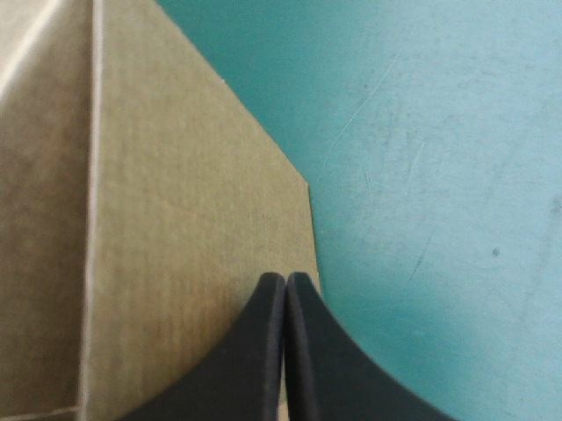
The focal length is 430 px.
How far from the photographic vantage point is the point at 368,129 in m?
0.250

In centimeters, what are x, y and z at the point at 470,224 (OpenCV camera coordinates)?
(9.9, 1.8, 22.7)

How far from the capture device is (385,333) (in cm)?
22.8

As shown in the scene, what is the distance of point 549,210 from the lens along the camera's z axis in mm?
218

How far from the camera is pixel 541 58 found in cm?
23.1

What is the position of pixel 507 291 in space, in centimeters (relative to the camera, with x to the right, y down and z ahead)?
(11.3, 5.0, 21.6)

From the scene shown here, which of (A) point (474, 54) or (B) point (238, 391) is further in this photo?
(A) point (474, 54)

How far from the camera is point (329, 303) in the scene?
23.9 cm

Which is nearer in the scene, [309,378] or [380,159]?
[309,378]

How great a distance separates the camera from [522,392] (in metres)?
0.207

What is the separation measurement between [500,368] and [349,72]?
0.578 ft

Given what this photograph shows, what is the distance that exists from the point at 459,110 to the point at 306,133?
0.279 ft

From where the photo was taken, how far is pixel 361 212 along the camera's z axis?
243 millimetres

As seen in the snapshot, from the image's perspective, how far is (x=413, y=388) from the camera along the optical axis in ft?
0.721

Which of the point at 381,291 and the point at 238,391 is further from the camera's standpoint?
the point at 381,291

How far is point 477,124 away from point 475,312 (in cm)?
9.8

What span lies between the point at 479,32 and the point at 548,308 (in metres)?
0.149
